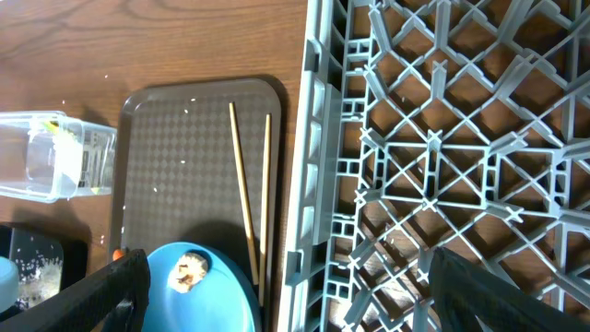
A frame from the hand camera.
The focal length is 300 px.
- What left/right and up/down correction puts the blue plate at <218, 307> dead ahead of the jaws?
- left by 98 mm; down by 262 mm
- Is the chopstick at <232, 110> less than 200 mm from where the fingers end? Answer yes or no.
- no
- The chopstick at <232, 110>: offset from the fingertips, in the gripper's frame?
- left by 82 mm; down by 29 mm; forward by 324 mm
